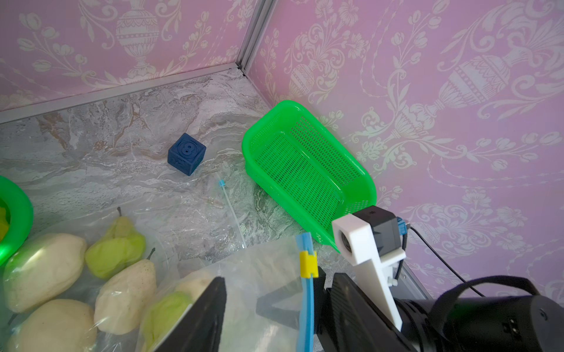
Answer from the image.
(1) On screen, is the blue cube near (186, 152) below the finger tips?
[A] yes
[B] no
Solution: [B] no
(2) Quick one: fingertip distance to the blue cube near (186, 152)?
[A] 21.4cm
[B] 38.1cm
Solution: [B] 38.1cm
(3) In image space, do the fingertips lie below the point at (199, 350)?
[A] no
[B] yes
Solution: [A] no
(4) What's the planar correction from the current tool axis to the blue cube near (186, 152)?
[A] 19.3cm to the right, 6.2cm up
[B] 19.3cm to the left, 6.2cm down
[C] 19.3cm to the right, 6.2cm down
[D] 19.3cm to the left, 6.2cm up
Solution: [B] 19.3cm to the left, 6.2cm down
